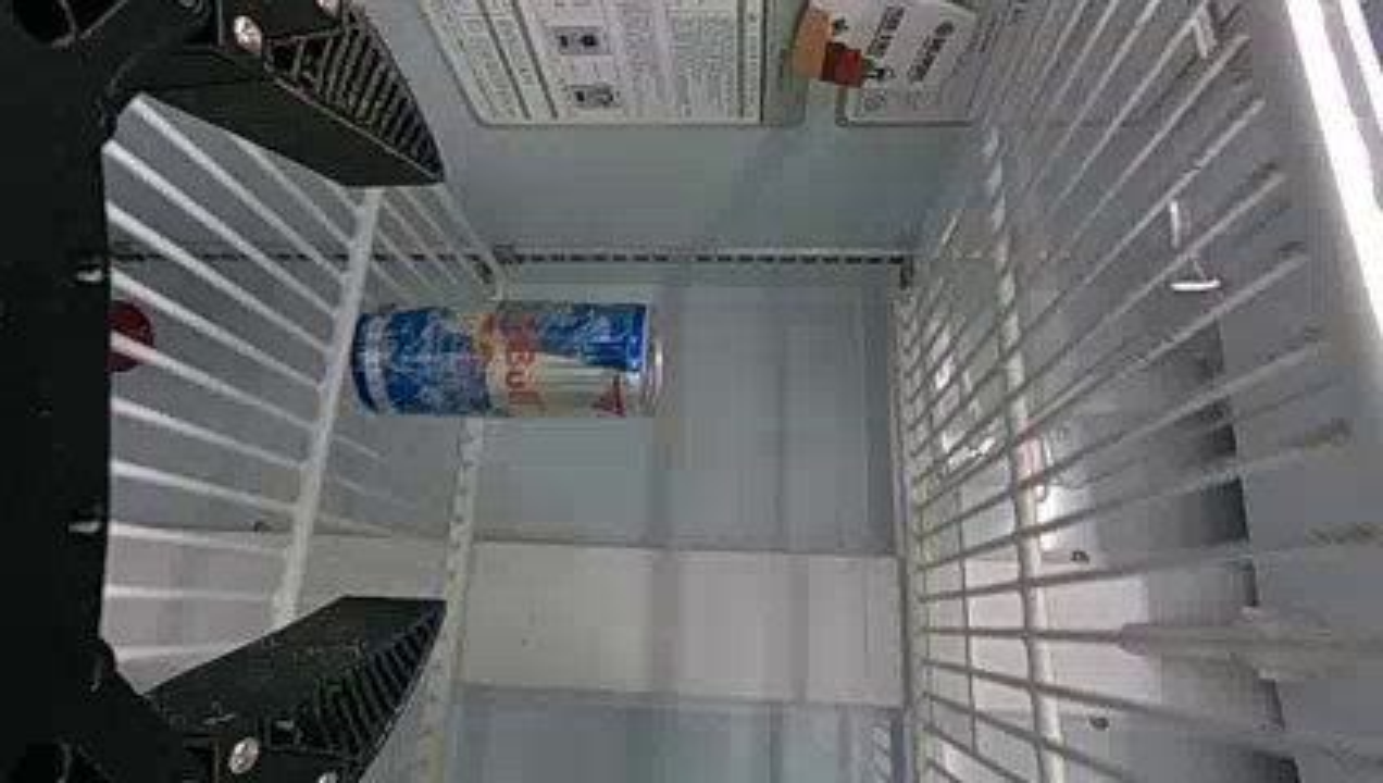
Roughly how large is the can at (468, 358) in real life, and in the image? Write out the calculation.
True span ~ 13.4 cm
Edges: (353, 358), (660, 358)
Span in pixels = 660 - 353 = 307 px
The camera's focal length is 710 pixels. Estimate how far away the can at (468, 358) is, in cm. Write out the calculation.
Depth = focal length * true span / span in pixels = 710 * 13.4 / 307 = 31.0 cm
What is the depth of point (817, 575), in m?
0.42
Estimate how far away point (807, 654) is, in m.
0.41
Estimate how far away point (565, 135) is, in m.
0.36
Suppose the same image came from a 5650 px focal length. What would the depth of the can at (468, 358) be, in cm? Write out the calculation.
Depth = focal length * true span / span in pixels = 5650 * 13.4 / 307 = 246.6 cm
